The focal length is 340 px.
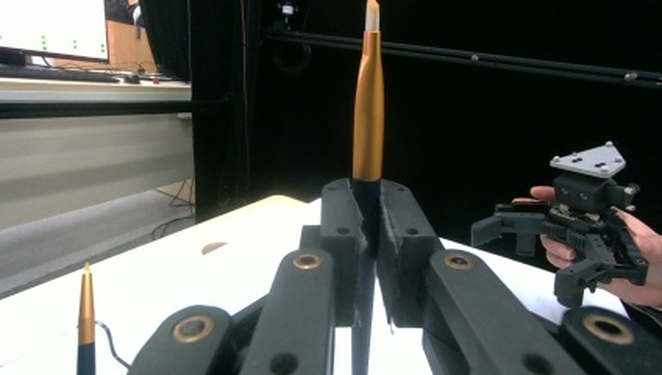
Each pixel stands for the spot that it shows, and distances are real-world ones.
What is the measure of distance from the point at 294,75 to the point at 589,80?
106.4 cm

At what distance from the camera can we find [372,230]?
100 mm

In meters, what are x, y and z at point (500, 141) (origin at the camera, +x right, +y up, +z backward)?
(0.555, 0.151, -1.108)

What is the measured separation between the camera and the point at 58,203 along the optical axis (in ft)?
4.36

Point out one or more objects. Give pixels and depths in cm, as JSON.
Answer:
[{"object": "monitor", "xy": [53, 27], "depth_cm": 137.9}]

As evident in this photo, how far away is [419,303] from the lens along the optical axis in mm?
81

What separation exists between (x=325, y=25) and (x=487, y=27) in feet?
2.04

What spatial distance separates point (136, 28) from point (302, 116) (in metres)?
3.13

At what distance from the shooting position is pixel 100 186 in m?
1.47

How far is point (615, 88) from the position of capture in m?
0.93

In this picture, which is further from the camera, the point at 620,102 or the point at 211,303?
the point at 620,102

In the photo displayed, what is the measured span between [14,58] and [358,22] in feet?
4.57

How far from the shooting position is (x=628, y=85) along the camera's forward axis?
0.90 meters

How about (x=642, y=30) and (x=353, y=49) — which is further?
(x=353, y=49)

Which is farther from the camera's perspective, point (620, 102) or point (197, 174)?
point (197, 174)

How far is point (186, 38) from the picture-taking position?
1.85 meters

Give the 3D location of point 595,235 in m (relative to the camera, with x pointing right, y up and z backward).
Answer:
(0.248, -0.045, -0.315)

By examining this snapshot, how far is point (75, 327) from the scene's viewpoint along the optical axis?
297 mm
